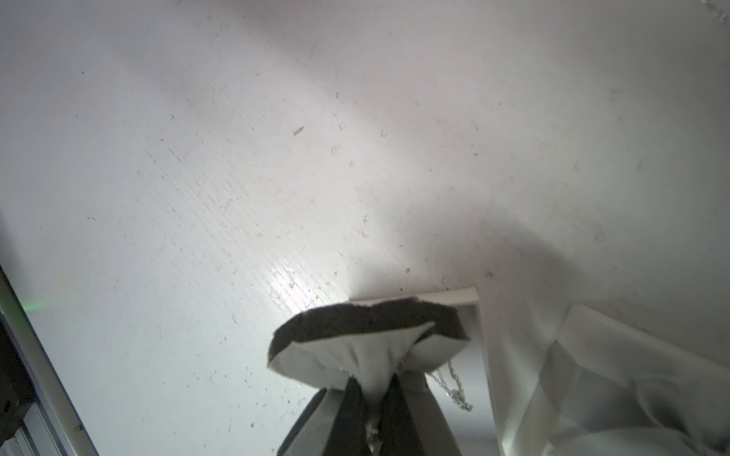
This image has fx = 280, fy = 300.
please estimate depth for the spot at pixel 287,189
I'd estimate 175mm.
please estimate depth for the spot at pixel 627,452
I'd estimate 95mm.
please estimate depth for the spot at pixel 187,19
I'd estimate 210mm.
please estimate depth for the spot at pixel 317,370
I'd estimate 86mm.
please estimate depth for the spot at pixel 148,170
I'd estimate 217mm.
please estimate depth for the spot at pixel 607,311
I'd estimate 121mm.
